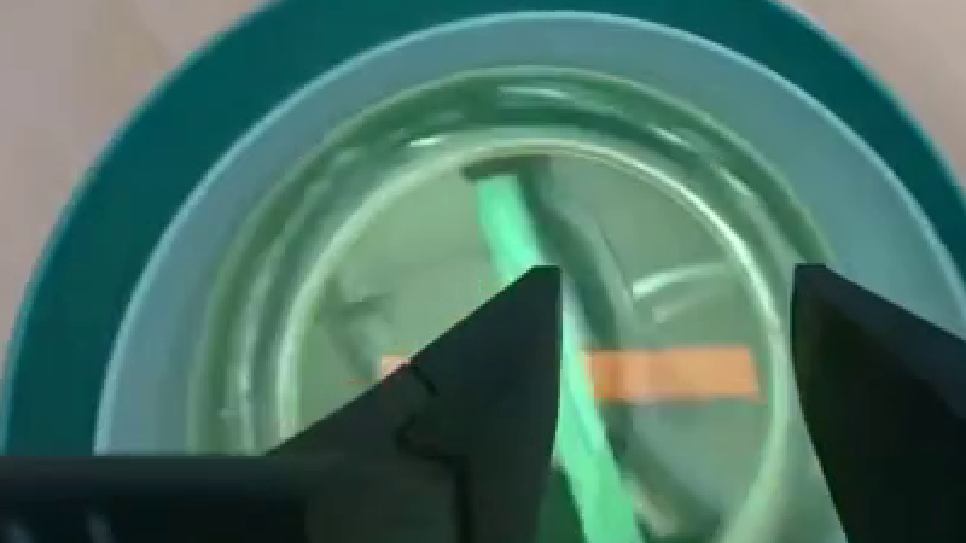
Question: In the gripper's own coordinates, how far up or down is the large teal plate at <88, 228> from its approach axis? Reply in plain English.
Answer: The gripper's vertical error to the large teal plate at <88, 228>, expressed in its own frame, is 1.1 inches down.

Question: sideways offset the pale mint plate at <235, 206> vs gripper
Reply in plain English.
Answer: Around 3.9 inches to the left.

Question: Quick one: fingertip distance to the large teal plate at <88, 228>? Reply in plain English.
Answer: 6.3 inches in a straight line.

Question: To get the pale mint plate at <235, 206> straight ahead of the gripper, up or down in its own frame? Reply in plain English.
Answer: In the gripper's own frame, pointing straight at the pale mint plate at <235, 206> requires the gripper to move down.

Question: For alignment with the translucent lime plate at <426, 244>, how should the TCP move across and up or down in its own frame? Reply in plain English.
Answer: Shift 2.2 inches to the left and 1.5 inches down.

